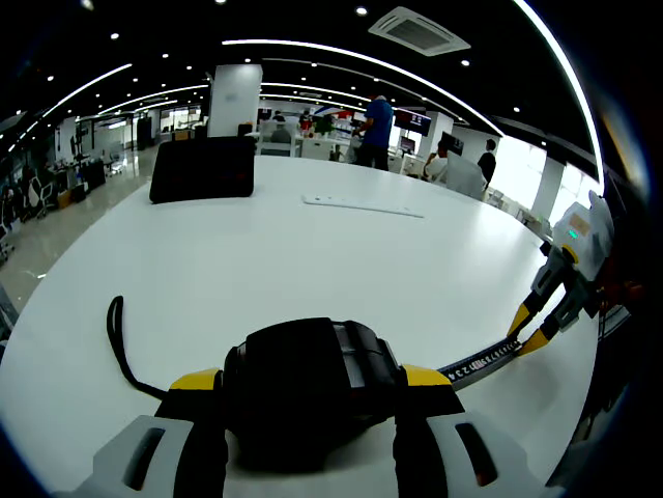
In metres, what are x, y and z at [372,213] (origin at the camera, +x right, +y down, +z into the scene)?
(0.111, -0.108, 0.447)

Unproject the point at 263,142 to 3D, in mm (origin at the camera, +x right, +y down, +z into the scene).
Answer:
(-747, -1621, 2558)

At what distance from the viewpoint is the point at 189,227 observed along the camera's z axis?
0.291 metres

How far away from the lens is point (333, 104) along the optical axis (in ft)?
17.397

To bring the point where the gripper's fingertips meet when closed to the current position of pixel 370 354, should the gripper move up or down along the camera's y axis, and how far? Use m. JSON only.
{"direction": "up", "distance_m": 0.023}

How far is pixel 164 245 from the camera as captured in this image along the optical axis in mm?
245

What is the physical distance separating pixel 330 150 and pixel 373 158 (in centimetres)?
66.8

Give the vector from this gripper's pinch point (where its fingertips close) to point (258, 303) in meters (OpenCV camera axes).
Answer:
(-0.061, -0.022, 0.083)

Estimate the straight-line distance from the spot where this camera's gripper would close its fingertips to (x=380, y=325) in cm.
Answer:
10.0

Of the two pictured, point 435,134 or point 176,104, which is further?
point 435,134

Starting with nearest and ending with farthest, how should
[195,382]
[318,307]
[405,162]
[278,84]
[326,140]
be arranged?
[195,382] < [318,307] < [326,140] < [405,162] < [278,84]

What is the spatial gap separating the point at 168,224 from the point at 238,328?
24.1 cm

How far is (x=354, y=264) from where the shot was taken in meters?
0.278

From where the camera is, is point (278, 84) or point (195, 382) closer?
point (195, 382)

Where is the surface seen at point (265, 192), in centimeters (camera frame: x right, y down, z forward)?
(-11.8, -15.8, 45.6)

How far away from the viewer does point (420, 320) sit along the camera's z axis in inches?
8.32

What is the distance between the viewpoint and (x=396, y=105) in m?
5.354

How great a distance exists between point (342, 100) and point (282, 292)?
23.309 ft

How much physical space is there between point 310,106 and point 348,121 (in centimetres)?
148.1

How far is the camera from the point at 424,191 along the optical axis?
0.796 metres

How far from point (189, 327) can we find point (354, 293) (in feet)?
0.551

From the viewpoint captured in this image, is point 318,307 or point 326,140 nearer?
point 318,307

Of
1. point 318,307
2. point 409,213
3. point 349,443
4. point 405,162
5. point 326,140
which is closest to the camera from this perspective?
point 349,443

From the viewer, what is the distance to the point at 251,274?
0.759ft

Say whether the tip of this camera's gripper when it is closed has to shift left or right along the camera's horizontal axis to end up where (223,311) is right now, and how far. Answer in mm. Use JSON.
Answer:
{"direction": "left", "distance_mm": 91}

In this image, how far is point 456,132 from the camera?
5156 millimetres

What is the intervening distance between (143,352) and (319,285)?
186 mm
